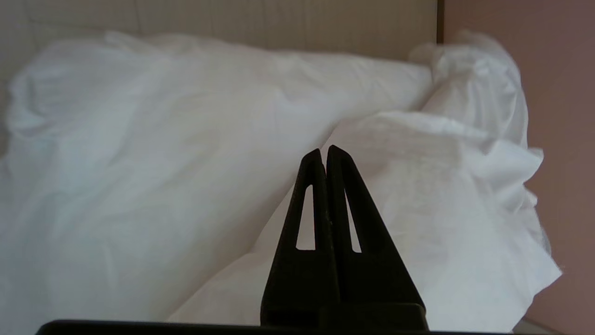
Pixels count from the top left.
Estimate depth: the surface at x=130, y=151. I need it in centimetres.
21.5 cm.
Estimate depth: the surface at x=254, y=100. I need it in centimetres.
27.8 cm.
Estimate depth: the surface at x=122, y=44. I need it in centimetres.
22.0 cm.
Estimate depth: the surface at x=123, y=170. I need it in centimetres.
21.6 cm.
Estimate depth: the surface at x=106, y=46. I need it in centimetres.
21.6 cm.
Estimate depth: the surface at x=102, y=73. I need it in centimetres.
20.9 cm.
